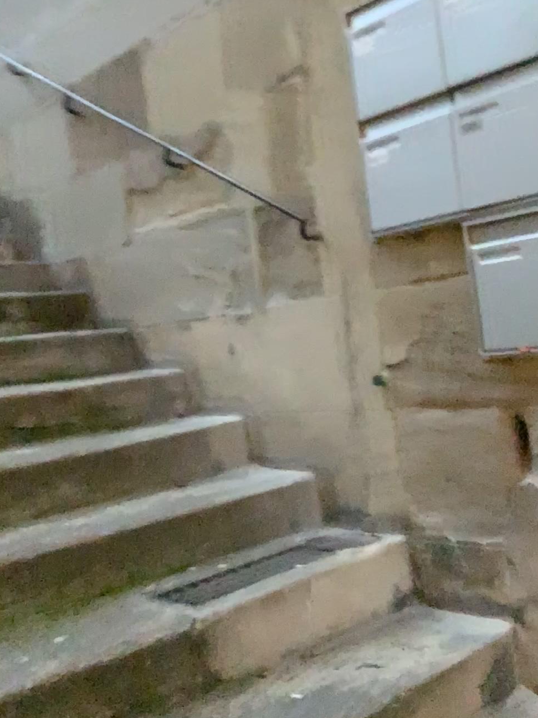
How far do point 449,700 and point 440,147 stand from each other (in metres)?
1.26

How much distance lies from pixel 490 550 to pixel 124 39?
7.58 feet

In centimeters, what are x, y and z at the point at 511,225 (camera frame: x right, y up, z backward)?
(56, 31, -207)

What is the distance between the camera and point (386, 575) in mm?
2317

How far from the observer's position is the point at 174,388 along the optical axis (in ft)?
9.67

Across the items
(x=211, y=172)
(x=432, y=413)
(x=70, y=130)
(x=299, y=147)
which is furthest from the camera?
(x=70, y=130)

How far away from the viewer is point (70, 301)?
3.45 meters

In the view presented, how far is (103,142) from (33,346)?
3.04 feet

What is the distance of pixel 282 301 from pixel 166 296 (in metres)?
0.64

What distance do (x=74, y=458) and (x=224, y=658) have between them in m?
0.76

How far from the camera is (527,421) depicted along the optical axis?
7.02 feet

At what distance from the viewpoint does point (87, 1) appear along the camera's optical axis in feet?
11.6

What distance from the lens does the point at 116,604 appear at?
6.42ft

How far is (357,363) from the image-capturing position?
249 centimetres

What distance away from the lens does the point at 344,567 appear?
221cm

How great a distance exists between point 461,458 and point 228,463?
774 mm

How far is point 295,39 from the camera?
2.61 meters

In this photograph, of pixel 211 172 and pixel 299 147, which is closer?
pixel 299 147

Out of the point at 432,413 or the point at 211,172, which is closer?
the point at 432,413

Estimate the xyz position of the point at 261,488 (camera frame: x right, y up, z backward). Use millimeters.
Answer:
(-20, -350, -2462)

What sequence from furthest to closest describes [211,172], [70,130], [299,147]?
[70,130] > [211,172] > [299,147]

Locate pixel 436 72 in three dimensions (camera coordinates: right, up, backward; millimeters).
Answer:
(416, 710, -2169)
